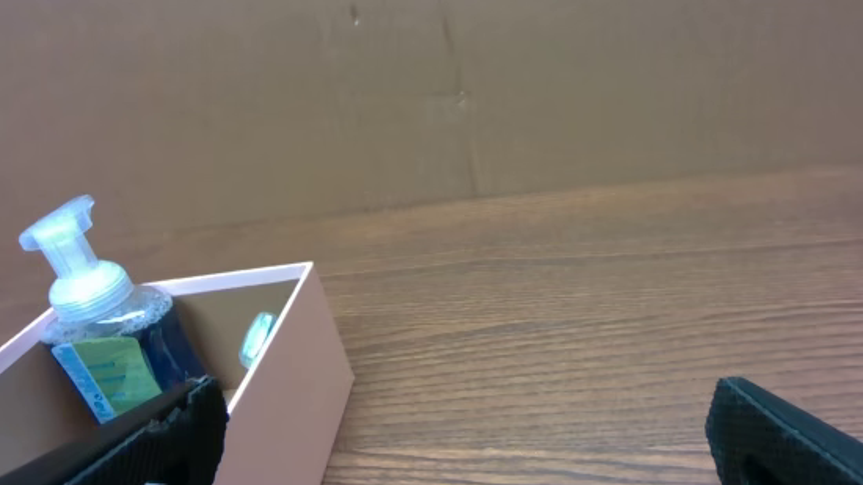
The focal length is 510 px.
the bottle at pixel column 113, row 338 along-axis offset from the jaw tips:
18.2 cm
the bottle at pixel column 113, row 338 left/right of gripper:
Left
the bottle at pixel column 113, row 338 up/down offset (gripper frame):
Down by 12.6 cm
